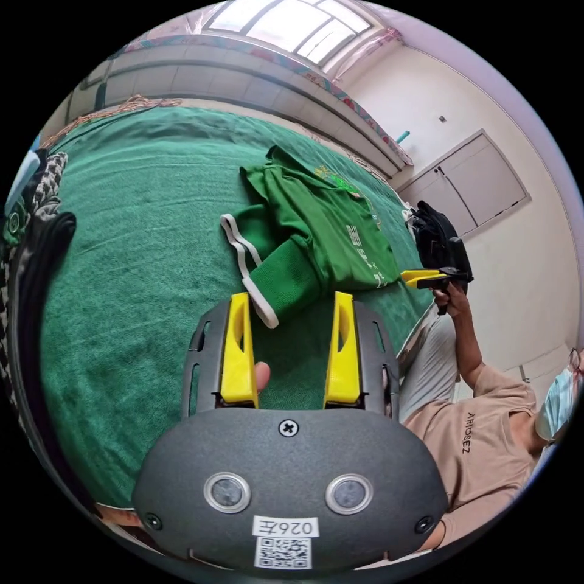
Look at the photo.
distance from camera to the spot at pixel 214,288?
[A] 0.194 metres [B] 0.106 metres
[A]

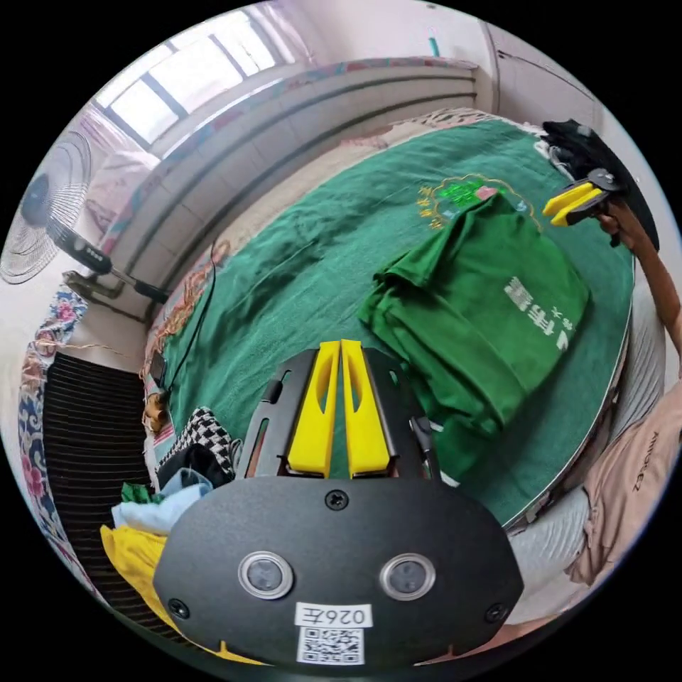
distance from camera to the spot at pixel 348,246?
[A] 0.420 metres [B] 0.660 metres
[A]

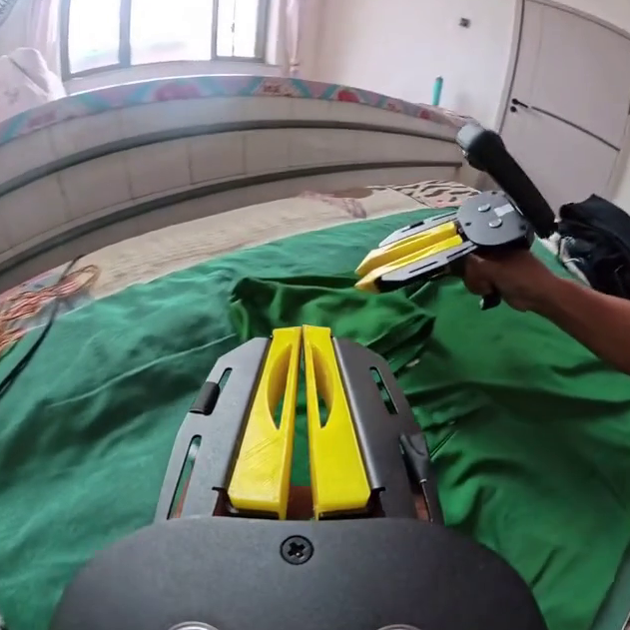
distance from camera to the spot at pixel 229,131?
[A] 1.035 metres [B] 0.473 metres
[A]

